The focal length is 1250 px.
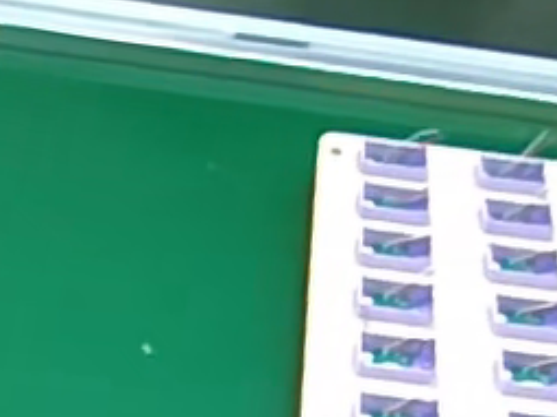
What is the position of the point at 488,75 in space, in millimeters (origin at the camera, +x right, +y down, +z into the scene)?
(114, -72, 686)

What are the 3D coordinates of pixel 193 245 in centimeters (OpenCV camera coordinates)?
(-4.1, 1.8, 60.1)

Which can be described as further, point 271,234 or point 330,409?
point 271,234

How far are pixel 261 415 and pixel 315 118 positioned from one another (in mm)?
143

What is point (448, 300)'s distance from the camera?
0.517m

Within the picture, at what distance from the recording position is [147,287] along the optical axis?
0.609 meters

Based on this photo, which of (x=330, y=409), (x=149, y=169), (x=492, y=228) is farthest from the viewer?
(x=149, y=169)

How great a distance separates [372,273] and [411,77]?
0.567ft

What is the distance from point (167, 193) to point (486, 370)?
7.74 inches

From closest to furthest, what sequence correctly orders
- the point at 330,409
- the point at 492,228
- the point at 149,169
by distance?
the point at 330,409 < the point at 492,228 < the point at 149,169

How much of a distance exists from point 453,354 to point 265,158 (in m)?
0.149

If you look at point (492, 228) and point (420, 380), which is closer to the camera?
point (420, 380)

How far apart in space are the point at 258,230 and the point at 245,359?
0.198ft

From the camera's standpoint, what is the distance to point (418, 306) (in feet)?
1.663

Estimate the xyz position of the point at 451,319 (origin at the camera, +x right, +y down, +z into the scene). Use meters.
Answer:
(0.070, 0.045, 0.509)

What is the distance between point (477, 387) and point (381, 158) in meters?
0.148

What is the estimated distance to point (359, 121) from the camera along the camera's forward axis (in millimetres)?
607

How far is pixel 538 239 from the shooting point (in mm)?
547

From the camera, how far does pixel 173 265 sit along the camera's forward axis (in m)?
0.603

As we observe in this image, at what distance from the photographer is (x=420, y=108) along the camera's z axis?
0.625 m

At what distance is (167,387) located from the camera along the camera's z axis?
23.44 inches

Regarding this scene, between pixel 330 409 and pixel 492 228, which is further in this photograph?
pixel 492 228

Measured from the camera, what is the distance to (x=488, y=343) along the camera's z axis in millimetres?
496
